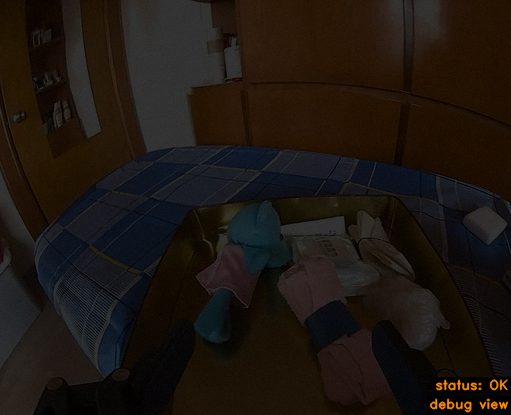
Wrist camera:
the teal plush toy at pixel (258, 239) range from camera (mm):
244
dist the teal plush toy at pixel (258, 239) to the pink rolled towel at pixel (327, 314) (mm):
100
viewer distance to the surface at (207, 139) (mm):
808
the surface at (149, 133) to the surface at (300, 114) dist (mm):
1448
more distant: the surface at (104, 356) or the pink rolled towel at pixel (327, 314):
surface at (104, 356)
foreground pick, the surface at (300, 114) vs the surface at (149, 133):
surface at (300, 114)
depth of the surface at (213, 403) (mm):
162
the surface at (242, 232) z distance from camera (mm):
250
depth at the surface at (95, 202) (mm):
541
